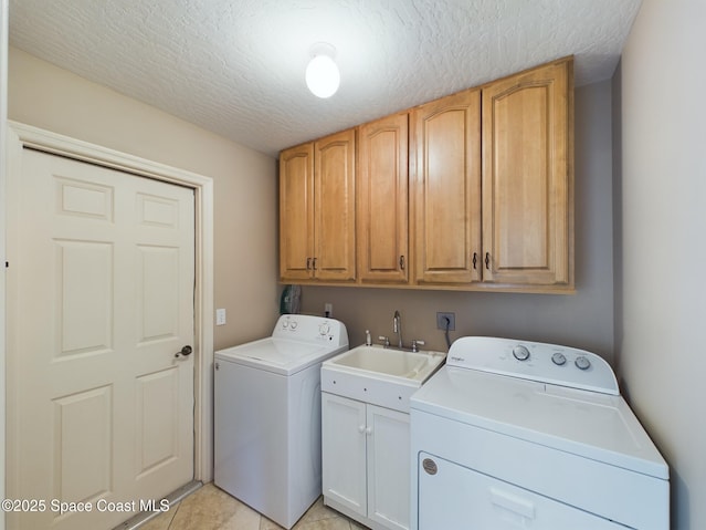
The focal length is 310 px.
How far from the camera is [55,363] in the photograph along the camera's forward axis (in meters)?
1.48

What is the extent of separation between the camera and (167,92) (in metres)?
1.66

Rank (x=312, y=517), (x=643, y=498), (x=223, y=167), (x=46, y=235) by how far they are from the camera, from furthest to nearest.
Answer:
(x=223, y=167) > (x=312, y=517) > (x=46, y=235) > (x=643, y=498)

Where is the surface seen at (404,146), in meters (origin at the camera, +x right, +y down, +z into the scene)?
(0.30, -0.69, 1.82)

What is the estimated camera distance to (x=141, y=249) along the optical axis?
1.79 meters

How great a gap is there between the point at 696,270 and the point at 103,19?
6.91 feet

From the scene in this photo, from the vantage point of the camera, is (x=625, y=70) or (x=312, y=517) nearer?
(x=625, y=70)

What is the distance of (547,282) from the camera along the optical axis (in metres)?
1.41

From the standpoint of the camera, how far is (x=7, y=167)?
1327mm

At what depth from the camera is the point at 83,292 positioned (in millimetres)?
1565

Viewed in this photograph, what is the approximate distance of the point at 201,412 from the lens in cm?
205

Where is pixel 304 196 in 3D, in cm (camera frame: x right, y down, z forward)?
(-36, -50, 226)

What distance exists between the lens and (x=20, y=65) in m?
1.35

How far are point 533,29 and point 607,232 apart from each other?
40.1 inches

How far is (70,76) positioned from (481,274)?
224cm

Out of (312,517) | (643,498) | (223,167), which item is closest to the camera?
(643,498)

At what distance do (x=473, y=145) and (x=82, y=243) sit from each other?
2047mm

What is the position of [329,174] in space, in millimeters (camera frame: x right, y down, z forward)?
(-160, -622, 2128)

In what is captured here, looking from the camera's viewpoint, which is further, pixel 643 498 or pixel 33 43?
pixel 33 43

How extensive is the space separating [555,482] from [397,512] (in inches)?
34.2

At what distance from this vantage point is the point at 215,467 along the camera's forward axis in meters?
2.06

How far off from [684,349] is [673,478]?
42cm

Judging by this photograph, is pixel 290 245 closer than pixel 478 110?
No
